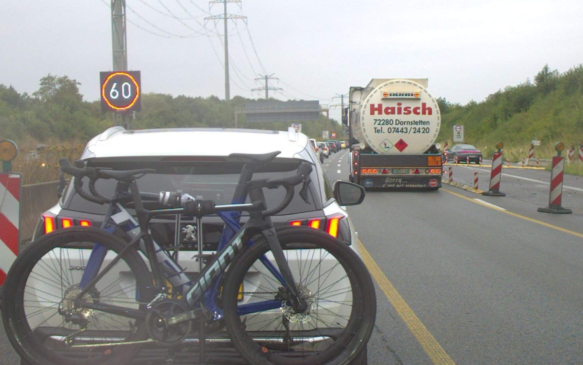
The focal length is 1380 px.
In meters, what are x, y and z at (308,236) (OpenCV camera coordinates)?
(0.08, 0.27, 6.85)

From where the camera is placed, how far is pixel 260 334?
667cm

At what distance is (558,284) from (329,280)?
8.44 meters

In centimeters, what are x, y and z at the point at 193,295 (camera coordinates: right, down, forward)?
(-45, 51, 629)

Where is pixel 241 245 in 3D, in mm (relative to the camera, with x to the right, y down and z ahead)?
(-227, 284, 6319)

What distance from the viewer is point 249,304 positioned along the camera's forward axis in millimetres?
6676

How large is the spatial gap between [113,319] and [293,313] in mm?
801

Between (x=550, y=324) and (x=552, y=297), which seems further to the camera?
(x=552, y=297)

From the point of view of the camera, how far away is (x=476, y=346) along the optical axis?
10202 millimetres

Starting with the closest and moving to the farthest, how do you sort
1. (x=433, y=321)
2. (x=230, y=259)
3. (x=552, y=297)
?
(x=230, y=259) → (x=433, y=321) → (x=552, y=297)

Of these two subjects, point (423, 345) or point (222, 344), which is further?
point (423, 345)

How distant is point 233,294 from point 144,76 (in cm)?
3239

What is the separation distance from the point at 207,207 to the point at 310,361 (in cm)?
128

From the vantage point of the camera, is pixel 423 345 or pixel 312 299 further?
pixel 423 345

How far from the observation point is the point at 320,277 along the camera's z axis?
266 inches

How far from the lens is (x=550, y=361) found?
9669 millimetres

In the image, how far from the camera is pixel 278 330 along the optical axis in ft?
21.8

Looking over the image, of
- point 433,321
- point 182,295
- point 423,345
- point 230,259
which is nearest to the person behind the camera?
point 230,259

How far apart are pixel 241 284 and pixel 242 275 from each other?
34 centimetres

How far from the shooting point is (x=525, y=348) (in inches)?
401

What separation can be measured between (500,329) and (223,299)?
5290mm

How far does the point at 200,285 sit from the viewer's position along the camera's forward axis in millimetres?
6730

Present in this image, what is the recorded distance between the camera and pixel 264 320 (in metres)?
6.24
